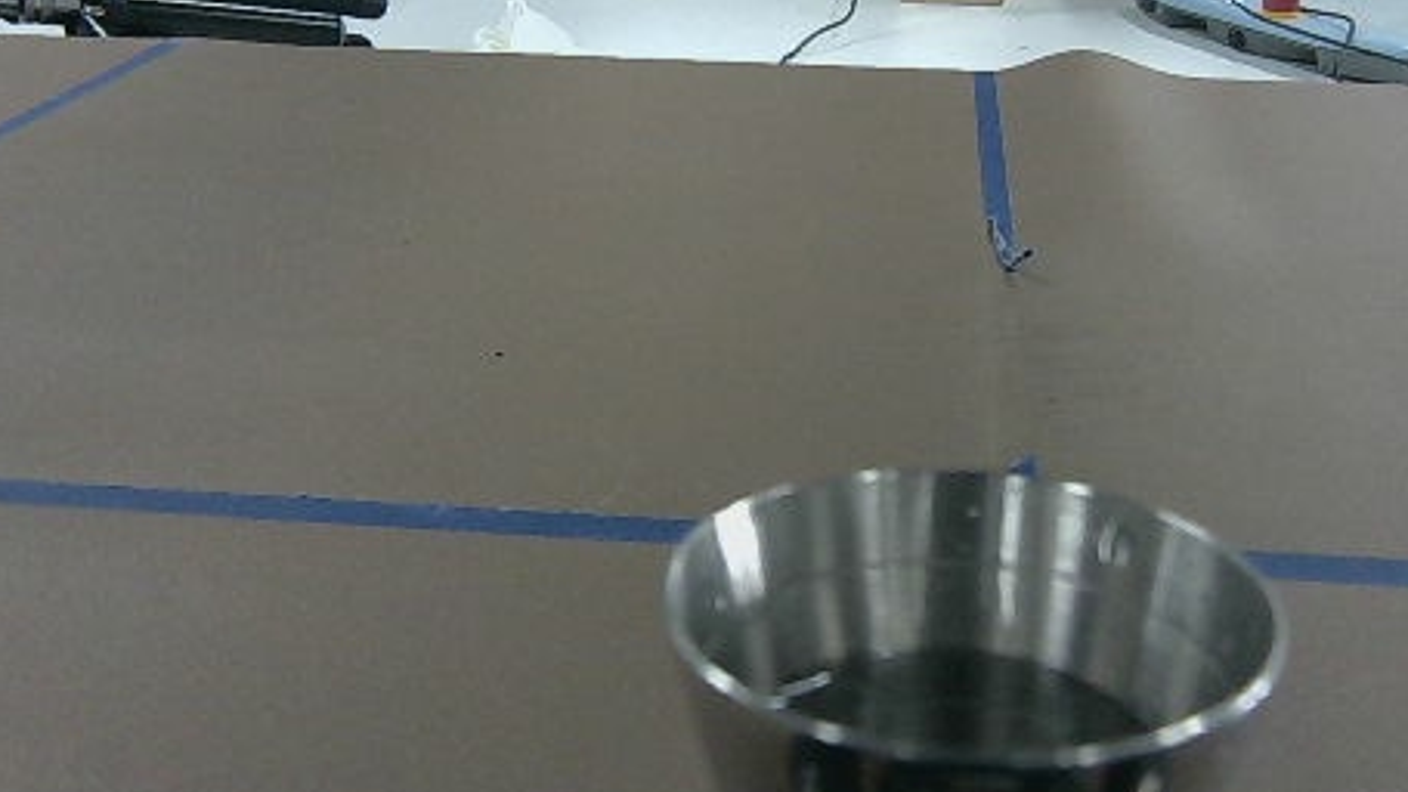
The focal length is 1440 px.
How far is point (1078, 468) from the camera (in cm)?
35.8
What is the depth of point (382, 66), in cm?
68.5
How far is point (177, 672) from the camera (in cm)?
28.2
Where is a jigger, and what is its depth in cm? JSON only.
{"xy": [973, 679], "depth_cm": 22.2}
